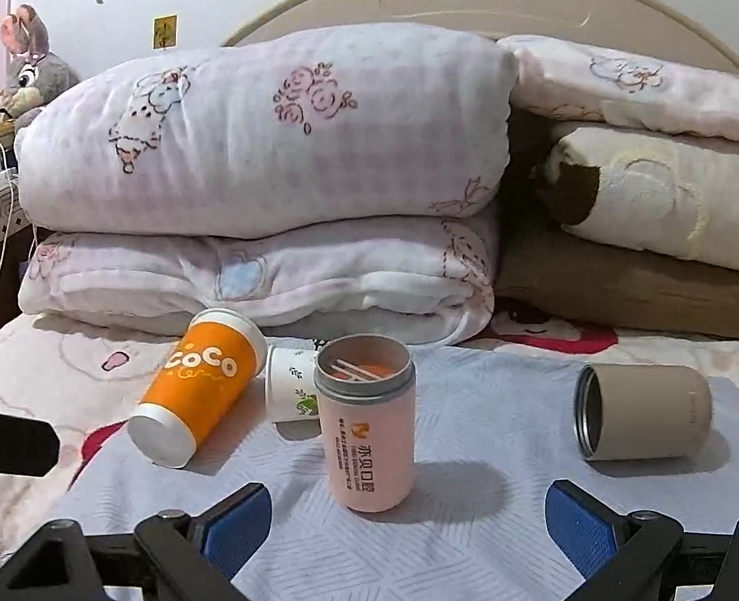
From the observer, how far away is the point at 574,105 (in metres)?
0.537

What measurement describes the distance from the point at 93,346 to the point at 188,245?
184 mm

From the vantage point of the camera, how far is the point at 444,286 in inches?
20.02

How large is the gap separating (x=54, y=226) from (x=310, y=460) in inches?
19.16

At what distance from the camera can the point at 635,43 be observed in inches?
31.09

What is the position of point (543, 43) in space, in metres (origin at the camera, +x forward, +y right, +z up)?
(0.565, 0.212, 0.337)

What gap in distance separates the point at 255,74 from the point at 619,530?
52.2 cm

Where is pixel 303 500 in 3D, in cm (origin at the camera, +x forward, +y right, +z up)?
(34.1, -4.9, -14.1)

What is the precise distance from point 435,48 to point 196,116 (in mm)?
254

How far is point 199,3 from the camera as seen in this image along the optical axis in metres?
1.058

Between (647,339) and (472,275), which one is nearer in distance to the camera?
(472,275)

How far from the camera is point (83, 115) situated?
20.82 inches

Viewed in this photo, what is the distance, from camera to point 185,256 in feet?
1.886

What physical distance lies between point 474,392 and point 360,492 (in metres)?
0.180

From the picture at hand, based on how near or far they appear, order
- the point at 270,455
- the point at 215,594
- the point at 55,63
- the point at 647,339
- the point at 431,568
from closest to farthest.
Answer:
1. the point at 215,594
2. the point at 431,568
3. the point at 270,455
4. the point at 647,339
5. the point at 55,63

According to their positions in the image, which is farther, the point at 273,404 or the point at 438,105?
the point at 438,105

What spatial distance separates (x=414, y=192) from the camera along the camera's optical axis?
0.502m

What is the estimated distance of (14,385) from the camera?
1.681 ft

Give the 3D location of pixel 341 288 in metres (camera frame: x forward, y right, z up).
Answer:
(0.523, -0.028, 0.012)

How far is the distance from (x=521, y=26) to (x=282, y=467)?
88.6 cm

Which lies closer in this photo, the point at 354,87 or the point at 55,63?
the point at 354,87

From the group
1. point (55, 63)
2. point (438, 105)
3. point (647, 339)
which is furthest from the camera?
point (55, 63)

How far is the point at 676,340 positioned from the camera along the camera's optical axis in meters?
0.556
